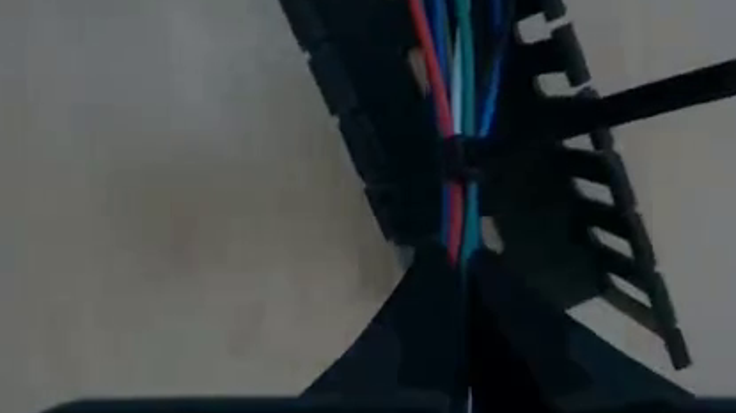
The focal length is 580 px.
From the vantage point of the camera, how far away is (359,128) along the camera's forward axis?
0.146m

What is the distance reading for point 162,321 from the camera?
0.161 m

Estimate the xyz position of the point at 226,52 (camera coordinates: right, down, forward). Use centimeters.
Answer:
(-3.6, -4.0, 14.7)

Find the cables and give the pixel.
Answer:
[442, 16]

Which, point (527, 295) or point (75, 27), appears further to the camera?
point (75, 27)

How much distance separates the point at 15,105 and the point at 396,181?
0.096m

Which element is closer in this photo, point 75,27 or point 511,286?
point 511,286

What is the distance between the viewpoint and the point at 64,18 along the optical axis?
0.465ft

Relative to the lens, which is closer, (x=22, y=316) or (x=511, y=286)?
(x=511, y=286)

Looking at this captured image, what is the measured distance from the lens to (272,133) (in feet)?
0.501

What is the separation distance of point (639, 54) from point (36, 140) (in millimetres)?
163

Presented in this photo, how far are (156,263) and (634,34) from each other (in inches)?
5.75

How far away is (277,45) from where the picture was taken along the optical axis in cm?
14.8

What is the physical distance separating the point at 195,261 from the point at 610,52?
0.422 ft

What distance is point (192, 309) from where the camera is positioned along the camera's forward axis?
161mm

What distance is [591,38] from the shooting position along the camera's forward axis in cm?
15.6

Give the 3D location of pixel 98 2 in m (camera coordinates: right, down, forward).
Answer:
(-0.066, -0.050, 0.142)

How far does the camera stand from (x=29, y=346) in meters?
0.158
